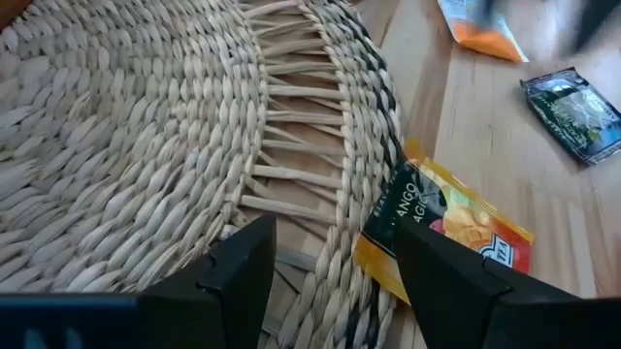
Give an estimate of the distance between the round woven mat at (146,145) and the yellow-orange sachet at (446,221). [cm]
Approximately 12.1 centimeters.

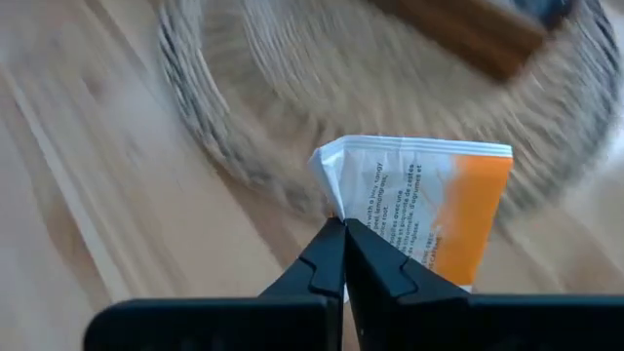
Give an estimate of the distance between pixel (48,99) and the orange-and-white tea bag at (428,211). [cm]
Approximately 26.9 centimeters.

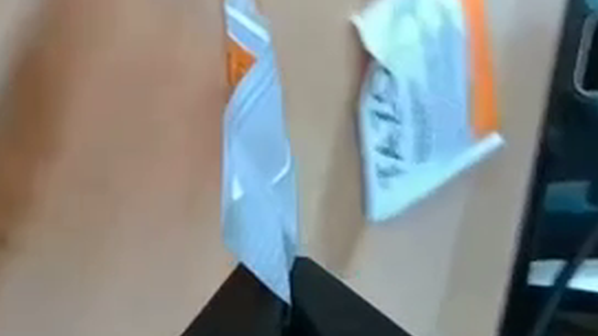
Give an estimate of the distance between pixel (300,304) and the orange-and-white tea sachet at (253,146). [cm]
Approximately 2.1 centimeters.

